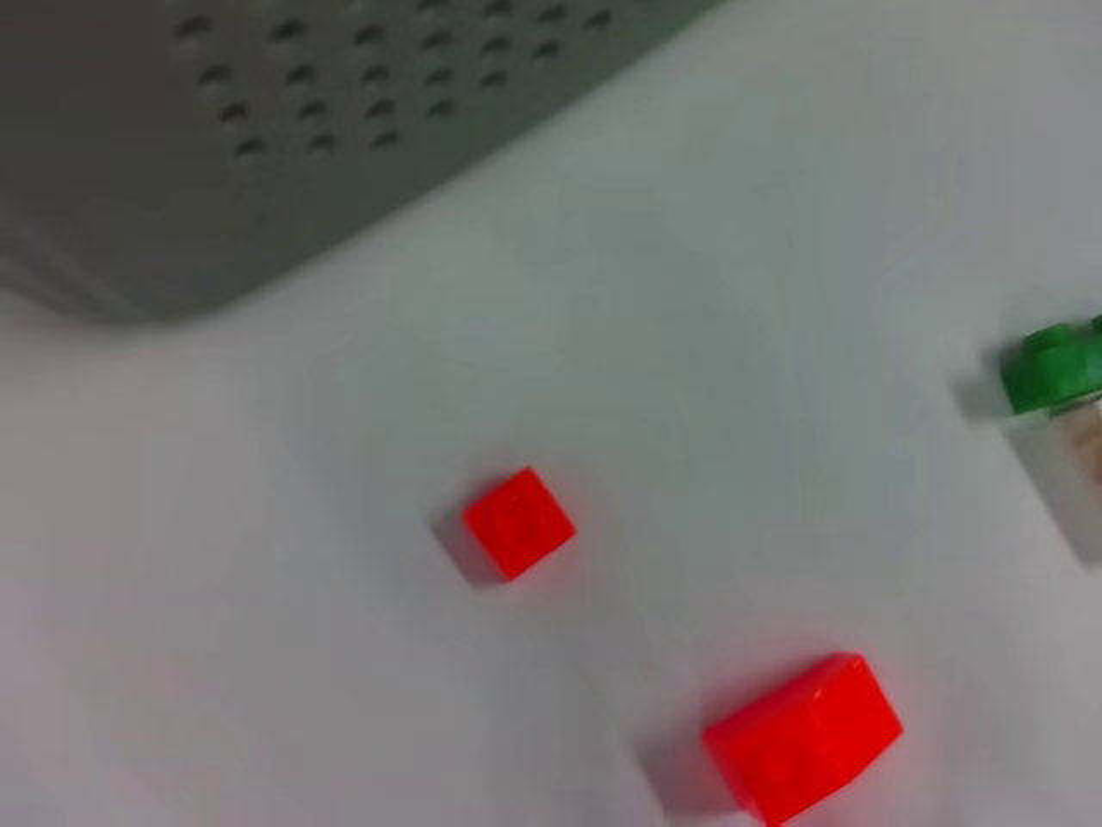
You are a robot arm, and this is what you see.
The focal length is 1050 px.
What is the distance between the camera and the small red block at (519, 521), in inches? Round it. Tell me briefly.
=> The z-distance from the camera to the small red block at (519, 521) is 7 in.
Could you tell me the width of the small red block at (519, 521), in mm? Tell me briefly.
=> The true width of the small red block at (519, 521) is 15 mm.
